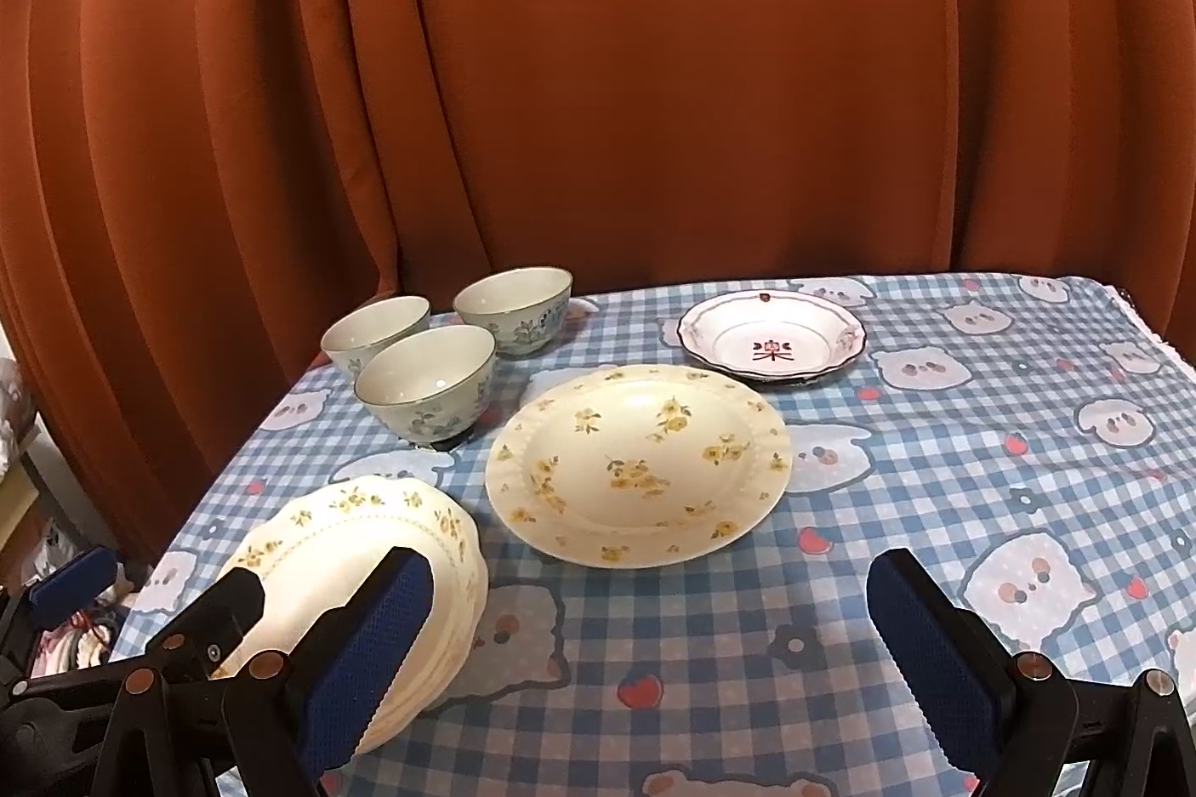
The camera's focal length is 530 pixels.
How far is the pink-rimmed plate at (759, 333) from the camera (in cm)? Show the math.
Physical size ≈ 17.4 cm
Opposite edges: (678, 336), (864, 336)
Apparent size = 864 - 678 = 186 px
Depth = focal length · physical size / apparent size = 530 · 17.4 / 186 = 49.6 cm
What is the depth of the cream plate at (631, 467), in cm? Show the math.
Physical size ≈ 20.0 cm
Opposite edges: (486, 466), (790, 466)
Apparent size = 790 - 486 = 304 px
Depth = focal length · physical size / apparent size = 530 · 20.0 / 304 = 34.9 cm
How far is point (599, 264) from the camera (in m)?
0.630
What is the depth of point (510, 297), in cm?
55.7
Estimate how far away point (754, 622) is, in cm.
26.7
